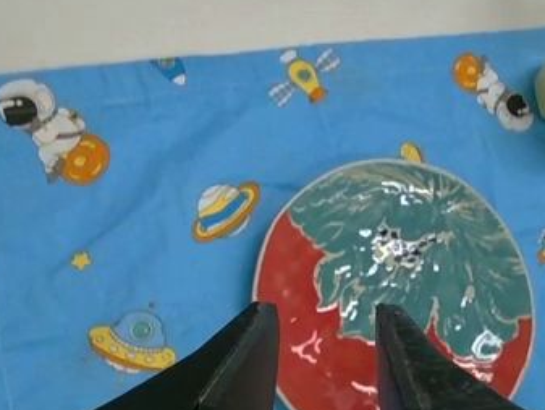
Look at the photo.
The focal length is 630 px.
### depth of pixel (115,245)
430 millimetres

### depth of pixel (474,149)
506 millimetres

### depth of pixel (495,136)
514 millimetres

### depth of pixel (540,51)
548 millimetres

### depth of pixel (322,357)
428 millimetres

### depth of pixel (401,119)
499 millimetres

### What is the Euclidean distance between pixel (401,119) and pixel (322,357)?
199 millimetres

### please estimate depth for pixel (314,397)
414 millimetres

